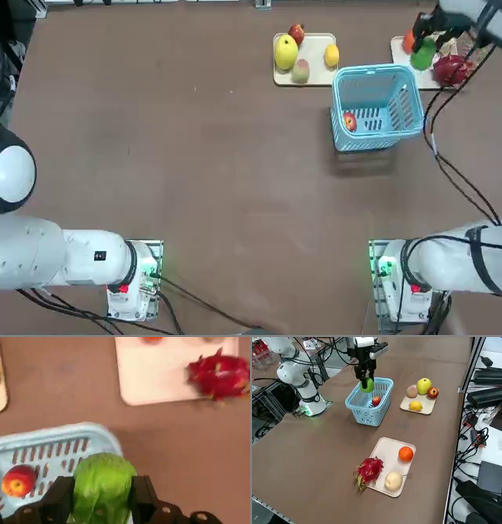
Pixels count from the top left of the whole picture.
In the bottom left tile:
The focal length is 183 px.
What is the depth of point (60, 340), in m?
0.427
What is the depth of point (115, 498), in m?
0.123
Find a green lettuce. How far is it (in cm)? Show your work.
Location: (103, 487)
Edges: (73, 493), (128, 497)
Span in the image = sqrt((128 - 73)**2 + (497 - 493)**2) = 55 px
Physical span ~ 3.8 cm
Distance = focal length * physical span / span in the image = 183 * 3.8 / 55 = 12.6 cm
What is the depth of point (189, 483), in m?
0.503
